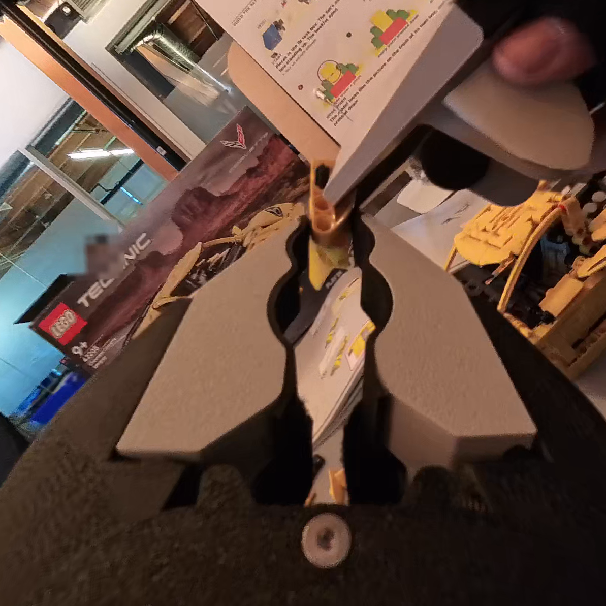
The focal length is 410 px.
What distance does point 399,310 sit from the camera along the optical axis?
0.091 m

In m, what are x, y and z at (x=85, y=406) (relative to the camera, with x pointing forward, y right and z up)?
(0.076, -0.036, -0.017)

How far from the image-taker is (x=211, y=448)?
0.068 m

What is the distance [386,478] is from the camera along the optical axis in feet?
0.856

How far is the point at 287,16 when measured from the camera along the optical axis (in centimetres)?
48.3

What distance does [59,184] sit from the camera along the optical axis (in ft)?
13.362

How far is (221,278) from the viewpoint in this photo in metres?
0.103

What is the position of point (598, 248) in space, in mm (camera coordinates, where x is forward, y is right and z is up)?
(221, 173, 33)

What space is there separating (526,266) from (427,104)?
0.175m

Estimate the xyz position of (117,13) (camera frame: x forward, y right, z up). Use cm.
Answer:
(322.8, -150.2, 239.4)

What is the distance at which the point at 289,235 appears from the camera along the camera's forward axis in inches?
4.64

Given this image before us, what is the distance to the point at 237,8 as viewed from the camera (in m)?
0.500

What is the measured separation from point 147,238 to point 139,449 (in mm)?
496

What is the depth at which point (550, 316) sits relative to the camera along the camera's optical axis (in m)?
0.200

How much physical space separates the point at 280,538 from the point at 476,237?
0.253m
